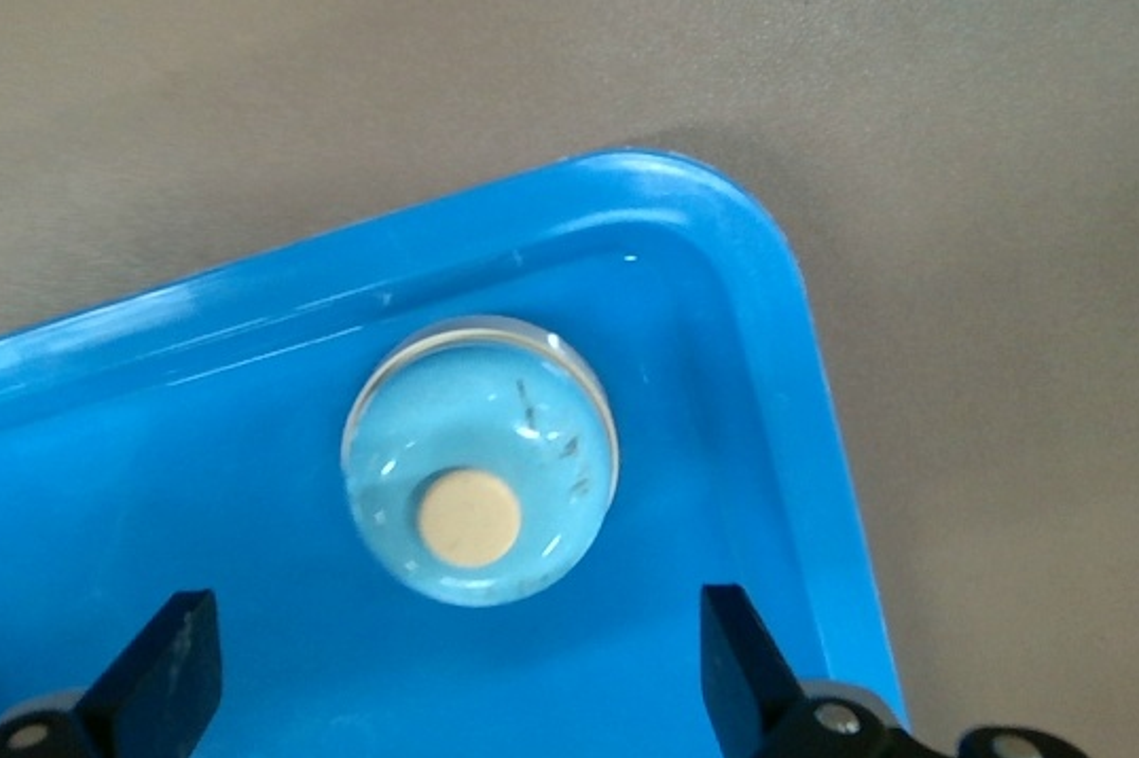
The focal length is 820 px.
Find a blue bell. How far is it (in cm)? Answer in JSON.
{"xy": [477, 460], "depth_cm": 16.3}
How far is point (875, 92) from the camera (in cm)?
18.2
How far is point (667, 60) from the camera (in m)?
0.18
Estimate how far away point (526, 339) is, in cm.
18.2
